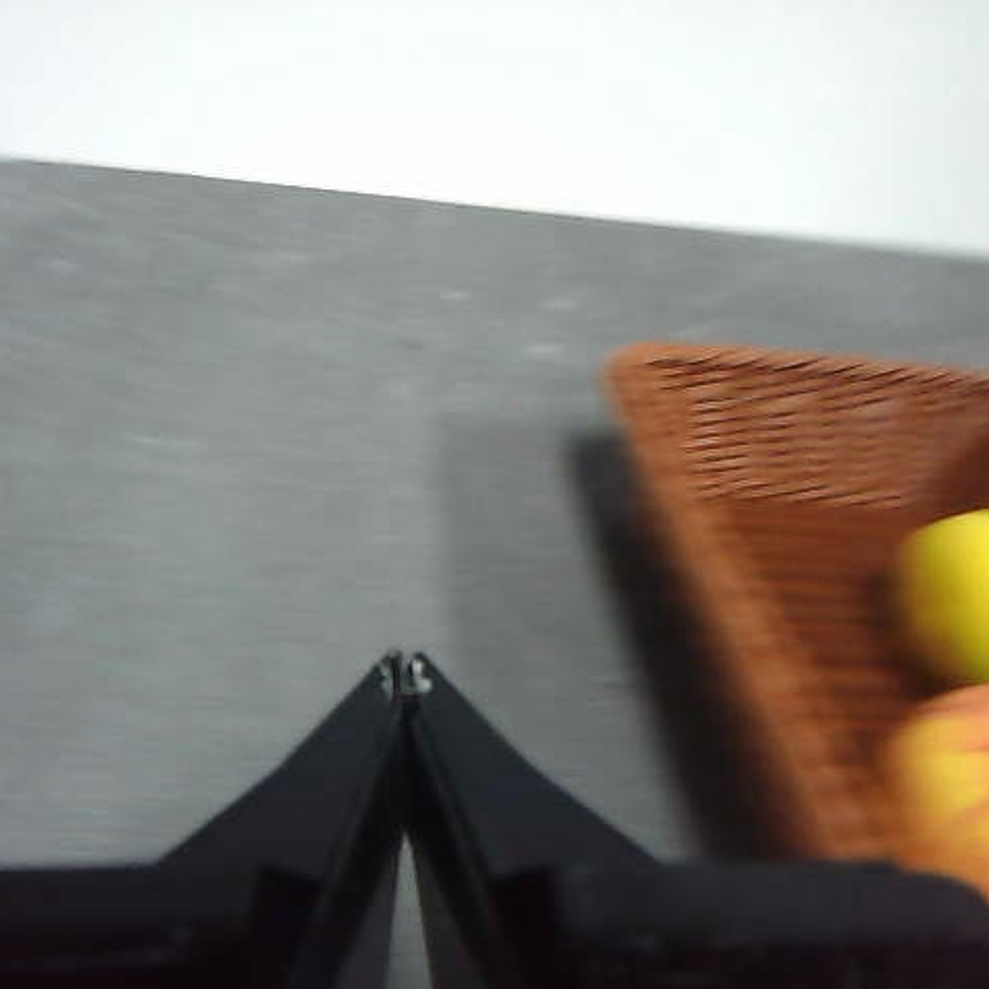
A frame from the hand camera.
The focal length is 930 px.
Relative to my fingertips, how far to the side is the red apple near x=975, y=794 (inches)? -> 5.3 in to the right to line up with the red apple near x=975, y=794.
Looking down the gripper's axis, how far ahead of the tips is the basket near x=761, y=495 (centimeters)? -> 25.3 cm in the pointing direction.
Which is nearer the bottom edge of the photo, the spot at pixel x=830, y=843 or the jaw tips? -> The spot at pixel x=830, y=843 is nearer the bottom of the photo than the jaw tips.
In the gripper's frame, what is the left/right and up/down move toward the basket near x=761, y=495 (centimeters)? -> To center the basket near x=761, y=495 on the tool axis, the gripper moves 14.9 cm to the right and 6.5 cm down.
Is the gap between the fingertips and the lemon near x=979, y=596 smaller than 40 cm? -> yes
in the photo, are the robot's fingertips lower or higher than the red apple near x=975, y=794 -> In the photo, the robot's fingertips appear higher than the red apple near x=975, y=794.
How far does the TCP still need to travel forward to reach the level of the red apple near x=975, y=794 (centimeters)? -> Approximately 6.8 cm.
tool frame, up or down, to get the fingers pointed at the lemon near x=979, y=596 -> For pointing at the lemon near x=979, y=596, the required vertical shift in gripper coordinates is down.
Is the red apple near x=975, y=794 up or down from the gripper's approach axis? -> In the gripper's own frame, pointing straight at the red apple near x=975, y=794 requires the gripper to move down.
